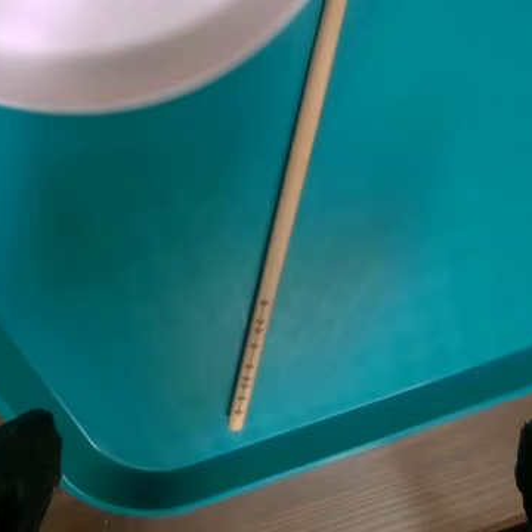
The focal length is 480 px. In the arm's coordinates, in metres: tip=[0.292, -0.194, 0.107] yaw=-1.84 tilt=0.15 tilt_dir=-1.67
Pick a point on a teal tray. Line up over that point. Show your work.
Teal tray: at (61, 231)
Where the gripper would land: (250, 237)
Error right in the picture ≈ -0.072 m
Error up in the picture ≈ 0.006 m
Picture right, in the arm's axes = (cos(yaw), sin(yaw)) = (cos(-1.84), sin(-1.84)) = (-0.266, -0.964)
Picture up, in the arm's axes = (-sin(yaw), cos(yaw)) = (0.964, -0.266)
Move = error right · picture right + error up · picture up = -0.072 · (-0.266, -0.964) + 0.006 · (0.964, -0.266) = (0.025, 0.068) m
New position = tip + move = (0.292, -0.194) + (0.025, 0.068) = (0.317, -0.126) m
Length of the move = √(0.025² + 0.068²) = 0.072 m
Lined up already (within 0.02 m)? 0.072 ≥ 0.02, so no
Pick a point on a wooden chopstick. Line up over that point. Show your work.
Wooden chopstick: at (300, 149)
Where the gripper would land: (250, 237)
Error right in the picture ≈ 0.019 m
Error up in the picture ≈ 0.036 m
Picture right, in the arm's axes = (cos(yaw), sin(yaw)) = (cos(-1.84), sin(-1.84)) = (-0.266, -0.964)
Picture up, in the arm's axes = (-sin(yaw), cos(yaw)) = (0.964, -0.266)
Move = error right · picture right + error up · picture up = 0.019 · (-0.266, -0.964) + 0.036 · (0.964, -0.266) = (0.030, -0.028) m
New position = tip + move = (0.292, -0.194) + (0.030, -0.028) = (0.322, -0.222) m
Length of the move = √(0.030² + (-0.028)²) = 0.041 m
Lined up already (within 0.02 m)? 0.041 ≥ 0.02, so no
